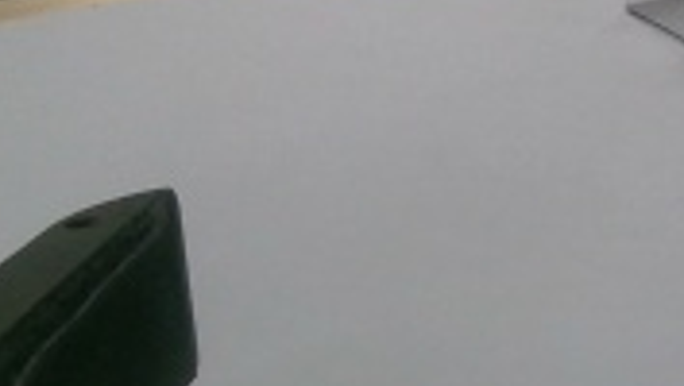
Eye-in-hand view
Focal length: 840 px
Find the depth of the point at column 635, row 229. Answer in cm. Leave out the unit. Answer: 27.3
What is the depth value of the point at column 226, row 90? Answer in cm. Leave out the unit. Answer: 37.3
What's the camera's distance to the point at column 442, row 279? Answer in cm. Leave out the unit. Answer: 26.1
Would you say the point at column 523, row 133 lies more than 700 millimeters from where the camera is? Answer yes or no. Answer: no
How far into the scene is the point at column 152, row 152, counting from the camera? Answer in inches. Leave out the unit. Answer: 13.2
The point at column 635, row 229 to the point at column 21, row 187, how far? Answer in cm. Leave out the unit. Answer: 21.7
